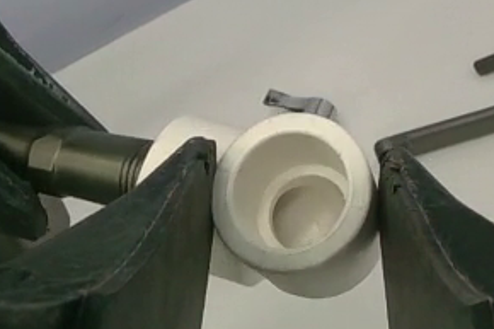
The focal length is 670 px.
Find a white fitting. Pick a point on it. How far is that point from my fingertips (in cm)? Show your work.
Where the fingertips would meet: pixel (294, 158), depth ≈ 14.9 cm
White fitting: pixel (295, 222), depth ≈ 14.1 cm
Forward = object depth - fingertip depth = 14.1 - 14.9 = -0.8 cm
Right of the fingertips ≈ 0.0 cm
Down from the fingertips ≈ 1.3 cm
Straight-line distance = √(forward² + right² + down²) = √((-0.8)² + 0.0² + 1.3²) = 1.5 cm
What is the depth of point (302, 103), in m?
0.594
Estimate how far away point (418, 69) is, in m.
0.637
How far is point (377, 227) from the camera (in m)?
0.136
